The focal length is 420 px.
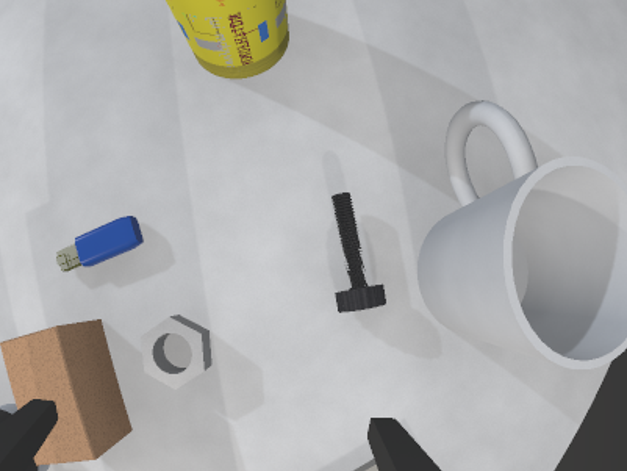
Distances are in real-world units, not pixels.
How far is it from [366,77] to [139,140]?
133mm

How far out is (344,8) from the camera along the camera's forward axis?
0.762ft

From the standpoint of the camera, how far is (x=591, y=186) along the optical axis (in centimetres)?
13.1

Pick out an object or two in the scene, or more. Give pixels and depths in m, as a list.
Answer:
- nut (160, 360): 0.195 m
- mug (555, 252): 0.181 m
- bolt (349, 240): 0.199 m
- plug (102, 244): 0.199 m
- box (74, 385): 0.159 m

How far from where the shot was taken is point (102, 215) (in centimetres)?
21.4

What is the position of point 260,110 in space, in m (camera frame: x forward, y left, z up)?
(0.223, 0.028, 0.070)

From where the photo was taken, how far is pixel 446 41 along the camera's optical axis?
0.758 ft

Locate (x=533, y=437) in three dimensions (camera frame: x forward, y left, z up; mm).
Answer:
(203, -135, -112)

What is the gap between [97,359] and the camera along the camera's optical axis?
188 mm

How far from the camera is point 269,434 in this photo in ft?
0.660

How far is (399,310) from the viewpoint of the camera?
0.211m

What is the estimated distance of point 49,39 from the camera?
0.752 ft

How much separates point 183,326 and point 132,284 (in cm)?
4.4
